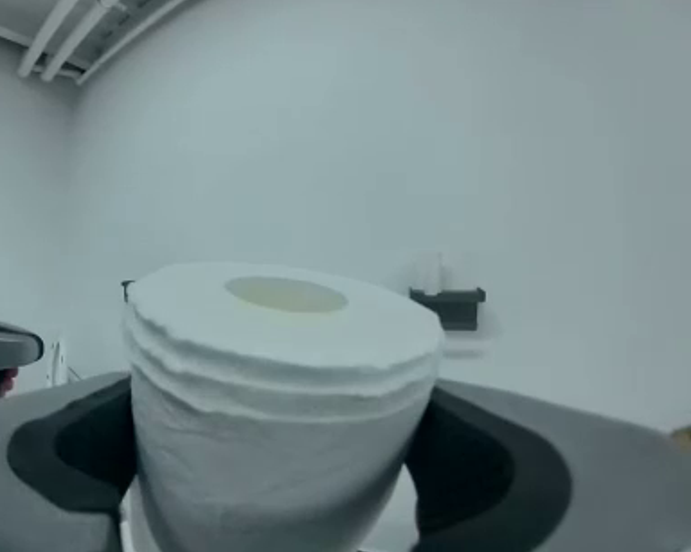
Are the camera and the point at (139, 173) separated by more than 90 inches? Answer yes or no.
no
Let me know the depth of the point at (51, 65). Report lengths in inches. No need to be exact.
29 inches
Say the depth of the point at (353, 121). Report lengths in inches. No need to be exact.
29 inches
What is the depth value of the point at (89, 293), in inches? No need to be exact.
46 inches
Find out if the point at (452, 225) is farther than 10 inches from the camera
Answer yes or no.
yes
How far do you reckon the point at (89, 293) is from the point at (454, 36), in inches? No need to be exact.
84 inches
In this image, is the point at (454, 36) over 10 inches away from the camera? Answer yes or no.
yes
Work out how far the point at (323, 186) is from the point at (353, 121). Report lengths in inches. No need to be exact.
9 inches
